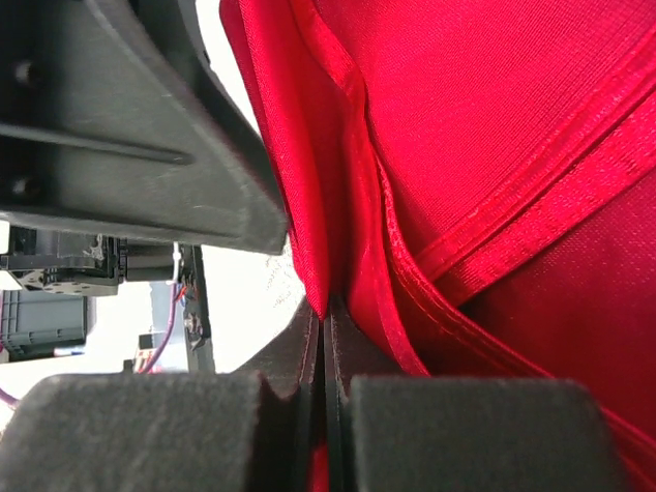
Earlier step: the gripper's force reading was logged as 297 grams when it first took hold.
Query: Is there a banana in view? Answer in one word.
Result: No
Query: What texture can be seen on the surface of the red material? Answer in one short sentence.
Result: It has a fine woven texture with thin ribbed lines.
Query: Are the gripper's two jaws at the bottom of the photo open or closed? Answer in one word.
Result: Closed
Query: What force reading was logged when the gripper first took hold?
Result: 297 grams
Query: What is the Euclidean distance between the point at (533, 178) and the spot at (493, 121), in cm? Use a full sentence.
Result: The distance from the point at (533, 178) to the spot at (493, 121) is 1.8 cm.
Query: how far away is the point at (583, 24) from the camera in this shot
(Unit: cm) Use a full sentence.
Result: Relative to the camera, the point at (583, 24) sits at a depth of 7.6 cm.
